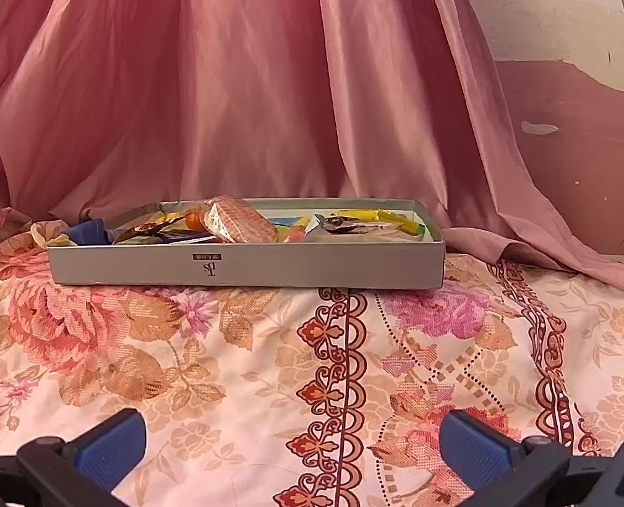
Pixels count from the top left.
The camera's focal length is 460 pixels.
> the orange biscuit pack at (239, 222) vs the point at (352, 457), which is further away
orange biscuit pack at (239, 222)
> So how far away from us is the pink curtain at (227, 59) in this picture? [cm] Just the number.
57.4
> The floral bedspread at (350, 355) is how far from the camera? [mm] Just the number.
334
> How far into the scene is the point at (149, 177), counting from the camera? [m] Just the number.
0.695
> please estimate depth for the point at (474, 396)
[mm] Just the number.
302
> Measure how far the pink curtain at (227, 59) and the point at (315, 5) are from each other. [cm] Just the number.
14.3
